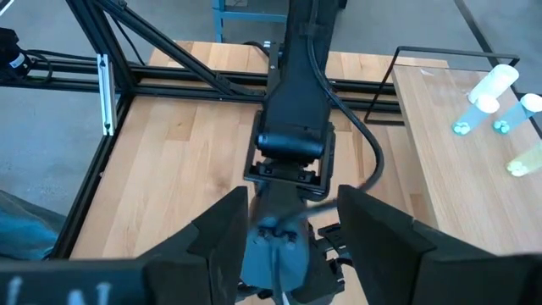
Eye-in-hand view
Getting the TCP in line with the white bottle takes 0.324m right and 0.021m up.
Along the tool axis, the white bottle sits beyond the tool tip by 0.301m.
